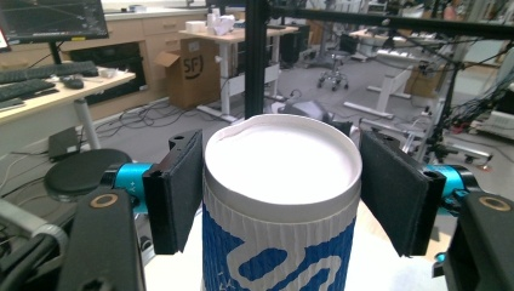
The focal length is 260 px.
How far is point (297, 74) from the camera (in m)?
3.652
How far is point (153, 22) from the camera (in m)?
2.445
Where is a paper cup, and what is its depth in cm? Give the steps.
Location: (284, 164)
Opposite edges: (204, 202), (358, 202)
Apparent size = 358 - 204 = 154 px
Actual size ~ 5.1 cm
Depth = focal length * actual size / apparent size = 260 * 5.1 / 154 = 8.6 cm
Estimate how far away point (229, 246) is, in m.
0.083
